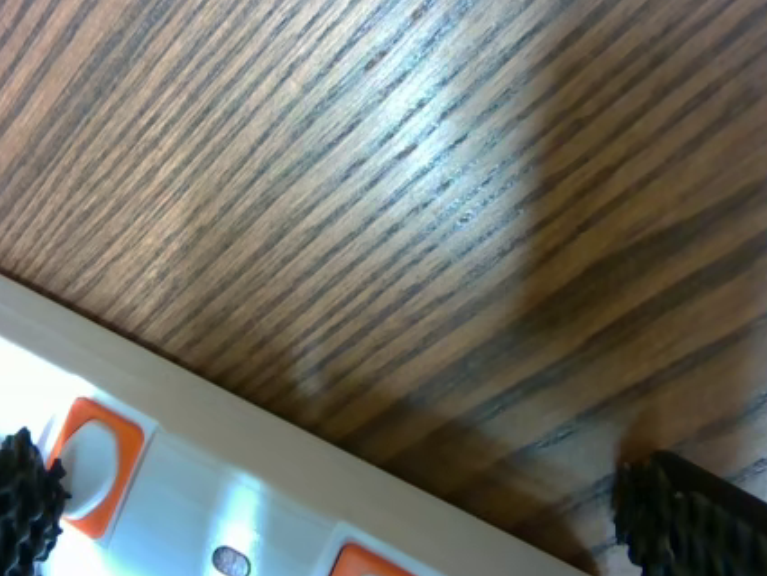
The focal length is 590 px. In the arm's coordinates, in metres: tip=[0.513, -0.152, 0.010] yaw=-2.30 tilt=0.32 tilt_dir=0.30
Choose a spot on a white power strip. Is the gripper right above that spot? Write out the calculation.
White power strip: at (226, 504)
Going straight down, the gripper lands at: (378, 430)
Error right in the image ≈ -0.021 m
Error up in the image ≈ -0.005 m
Image right, in the arm's axes = (cos(yaw), sin(yaw)) = (cos(-2.30), sin(-2.30)) = (-0.666, -0.746)
Image up, in the arm's axes = (-sin(yaw), cos(yaw)) = (0.746, -0.666)
Move = error right * image right + error up * image up = -0.021 * (-0.666, -0.746) + (-0.005) * (0.746, -0.666) = (0.010, 0.019) m
New position = tip + move = (0.513, -0.152) + (0.010, 0.019) = (0.523, -0.133) m
Length of the move = sqrt(0.010^2 + 0.019^2) = 0.021 m
Lined up (within 0.02 m)? 0.021 >= 0.02, so no
